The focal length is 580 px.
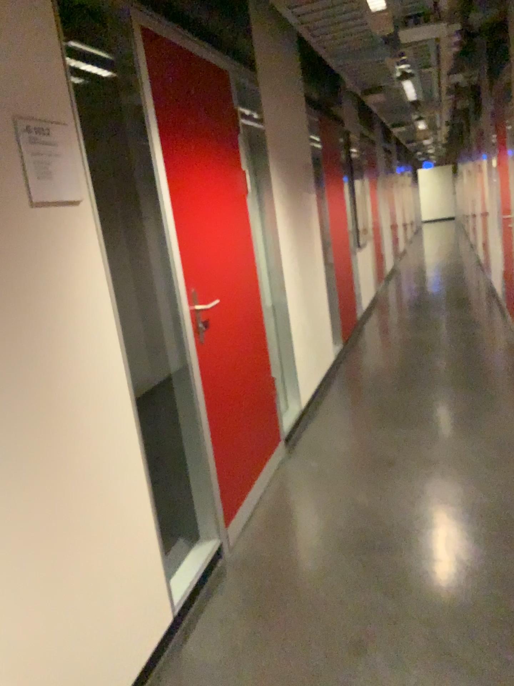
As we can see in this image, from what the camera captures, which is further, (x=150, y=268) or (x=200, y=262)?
(x=200, y=262)

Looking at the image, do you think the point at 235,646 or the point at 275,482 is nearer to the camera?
the point at 235,646

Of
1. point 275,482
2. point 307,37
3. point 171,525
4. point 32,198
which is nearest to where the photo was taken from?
point 32,198

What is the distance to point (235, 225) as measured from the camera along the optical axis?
2887 mm

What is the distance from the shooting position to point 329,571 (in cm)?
225

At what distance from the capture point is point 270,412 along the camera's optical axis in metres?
3.23

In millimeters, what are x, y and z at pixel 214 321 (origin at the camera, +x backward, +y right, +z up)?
(-2520, -182, 61)

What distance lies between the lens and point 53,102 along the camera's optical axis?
1.56 metres

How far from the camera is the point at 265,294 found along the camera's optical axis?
11.1 feet

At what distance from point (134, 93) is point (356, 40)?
6.88 feet

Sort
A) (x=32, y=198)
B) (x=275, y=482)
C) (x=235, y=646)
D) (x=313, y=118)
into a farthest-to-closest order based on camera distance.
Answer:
(x=313, y=118), (x=275, y=482), (x=235, y=646), (x=32, y=198)

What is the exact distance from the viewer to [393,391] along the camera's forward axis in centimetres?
416

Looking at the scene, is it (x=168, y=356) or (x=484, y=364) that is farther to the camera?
(x=484, y=364)

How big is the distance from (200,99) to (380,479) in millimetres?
2010

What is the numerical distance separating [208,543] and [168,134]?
170 cm

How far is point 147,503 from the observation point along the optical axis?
6.10 ft

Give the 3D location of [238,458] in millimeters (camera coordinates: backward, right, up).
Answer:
(-2697, -82, -573)

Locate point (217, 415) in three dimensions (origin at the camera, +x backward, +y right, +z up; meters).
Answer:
(-2.48, -0.17, -0.34)

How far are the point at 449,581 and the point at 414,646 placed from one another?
0.36 meters

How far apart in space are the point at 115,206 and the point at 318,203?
176cm

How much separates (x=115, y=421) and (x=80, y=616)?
0.53m

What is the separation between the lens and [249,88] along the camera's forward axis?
322 centimetres

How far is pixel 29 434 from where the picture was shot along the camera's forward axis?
138 centimetres
